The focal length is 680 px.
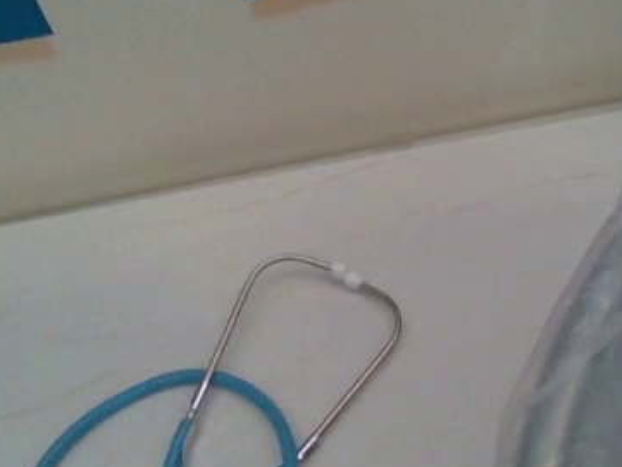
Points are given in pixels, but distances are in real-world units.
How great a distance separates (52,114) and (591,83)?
41.4 cm

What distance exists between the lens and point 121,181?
55.9 cm

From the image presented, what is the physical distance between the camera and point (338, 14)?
0.481 meters

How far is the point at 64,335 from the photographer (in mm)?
469

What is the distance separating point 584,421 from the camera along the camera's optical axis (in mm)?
88

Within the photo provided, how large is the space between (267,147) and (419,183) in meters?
0.126

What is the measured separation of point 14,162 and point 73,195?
4.7 cm

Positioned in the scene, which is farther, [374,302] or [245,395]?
[374,302]

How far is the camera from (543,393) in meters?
0.090

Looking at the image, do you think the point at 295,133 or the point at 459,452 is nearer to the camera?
the point at 459,452

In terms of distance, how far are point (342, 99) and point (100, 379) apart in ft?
0.873

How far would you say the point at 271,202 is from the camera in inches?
20.48

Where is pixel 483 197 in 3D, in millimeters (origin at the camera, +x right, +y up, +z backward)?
(127, 27, -491)

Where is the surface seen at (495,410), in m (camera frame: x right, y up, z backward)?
(0.108, -0.104, -0.381)

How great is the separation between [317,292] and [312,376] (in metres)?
0.064

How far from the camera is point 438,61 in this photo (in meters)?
0.516

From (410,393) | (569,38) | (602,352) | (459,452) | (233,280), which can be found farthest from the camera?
(569,38)

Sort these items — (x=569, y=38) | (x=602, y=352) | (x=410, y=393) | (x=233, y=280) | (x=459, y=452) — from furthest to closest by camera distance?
(x=569, y=38)
(x=233, y=280)
(x=410, y=393)
(x=459, y=452)
(x=602, y=352)

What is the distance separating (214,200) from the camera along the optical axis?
53.1 cm

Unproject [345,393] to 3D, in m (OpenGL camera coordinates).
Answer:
(0.021, -0.097, -0.405)

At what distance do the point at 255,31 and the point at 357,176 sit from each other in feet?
0.411

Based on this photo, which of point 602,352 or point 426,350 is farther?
point 426,350

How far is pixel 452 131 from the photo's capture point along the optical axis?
1.850ft
